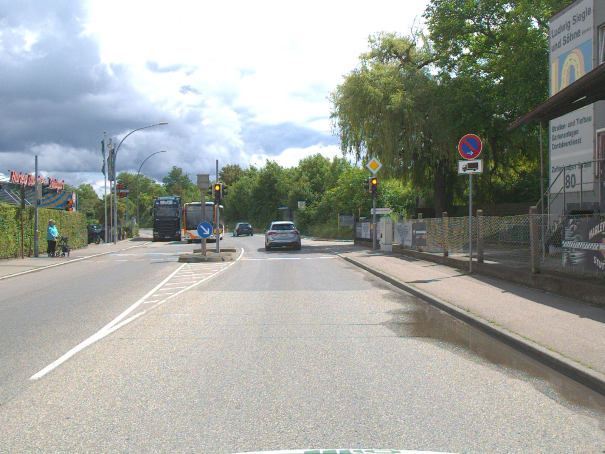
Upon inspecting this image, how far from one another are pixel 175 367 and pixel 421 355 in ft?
8.98

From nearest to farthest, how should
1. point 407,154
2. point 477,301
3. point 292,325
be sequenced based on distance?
point 292,325 < point 477,301 < point 407,154

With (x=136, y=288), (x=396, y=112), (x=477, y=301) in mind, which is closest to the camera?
(x=477, y=301)

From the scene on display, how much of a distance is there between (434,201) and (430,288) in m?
28.5

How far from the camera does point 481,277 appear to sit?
14.2 meters

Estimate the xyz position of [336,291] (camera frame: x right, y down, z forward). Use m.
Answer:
(0.74, 1.34, 13.18)

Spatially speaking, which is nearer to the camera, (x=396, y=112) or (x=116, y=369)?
(x=116, y=369)

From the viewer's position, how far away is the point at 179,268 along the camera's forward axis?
2042 cm

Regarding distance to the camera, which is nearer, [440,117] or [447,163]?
[440,117]

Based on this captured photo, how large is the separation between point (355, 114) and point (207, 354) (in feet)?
86.9

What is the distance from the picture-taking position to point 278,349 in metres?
7.31

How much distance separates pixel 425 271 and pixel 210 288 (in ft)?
18.7

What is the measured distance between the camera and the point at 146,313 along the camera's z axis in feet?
33.5

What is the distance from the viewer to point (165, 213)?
5764cm

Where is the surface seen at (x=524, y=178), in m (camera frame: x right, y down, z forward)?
(11.92, -2.48, 32.39)

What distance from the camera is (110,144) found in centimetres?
5069

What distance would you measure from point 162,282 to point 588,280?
9942mm

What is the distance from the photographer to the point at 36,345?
767 cm

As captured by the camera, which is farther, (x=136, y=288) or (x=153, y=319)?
(x=136, y=288)

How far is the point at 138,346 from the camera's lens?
294 inches

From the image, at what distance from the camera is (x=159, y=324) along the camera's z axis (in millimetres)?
9081

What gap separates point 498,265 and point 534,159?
925 inches

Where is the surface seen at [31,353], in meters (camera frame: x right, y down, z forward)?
(-3.11, 1.38, 7.11)
